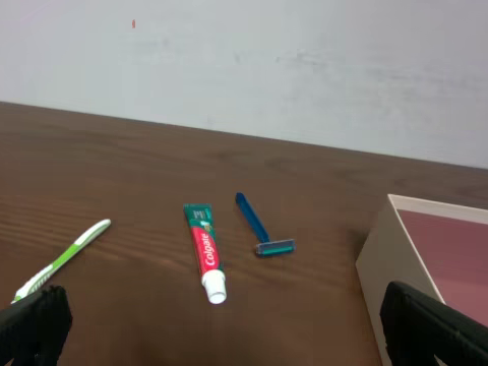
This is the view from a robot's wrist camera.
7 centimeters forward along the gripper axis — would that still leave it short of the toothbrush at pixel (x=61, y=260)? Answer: yes
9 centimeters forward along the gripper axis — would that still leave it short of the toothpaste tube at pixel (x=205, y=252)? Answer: yes
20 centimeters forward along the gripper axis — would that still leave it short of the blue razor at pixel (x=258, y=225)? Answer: yes
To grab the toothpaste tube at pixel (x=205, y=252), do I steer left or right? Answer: left
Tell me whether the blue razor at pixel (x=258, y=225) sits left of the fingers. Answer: no
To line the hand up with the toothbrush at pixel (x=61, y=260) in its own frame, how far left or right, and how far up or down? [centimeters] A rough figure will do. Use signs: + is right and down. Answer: (-15, 13)
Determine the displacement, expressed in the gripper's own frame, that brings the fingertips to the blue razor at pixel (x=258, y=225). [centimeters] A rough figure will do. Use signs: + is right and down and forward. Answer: (5, 14, 25)
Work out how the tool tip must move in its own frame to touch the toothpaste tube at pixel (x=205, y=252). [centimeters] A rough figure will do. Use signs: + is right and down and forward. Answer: (-1, 13, 19)
